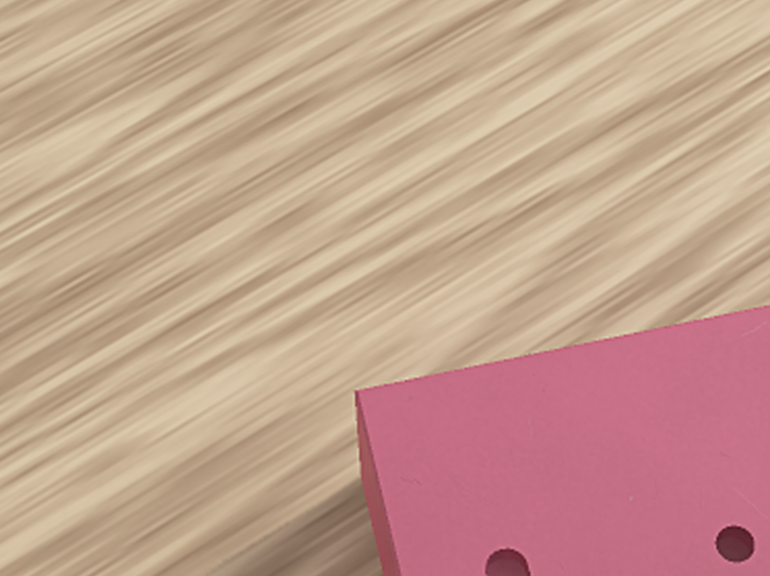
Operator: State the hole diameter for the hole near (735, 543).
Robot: about 6 millimetres
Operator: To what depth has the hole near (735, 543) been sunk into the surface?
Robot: about 5 millimetres
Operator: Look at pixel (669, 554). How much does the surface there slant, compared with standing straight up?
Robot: about 90 degrees
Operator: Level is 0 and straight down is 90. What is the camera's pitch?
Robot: about 62 degrees
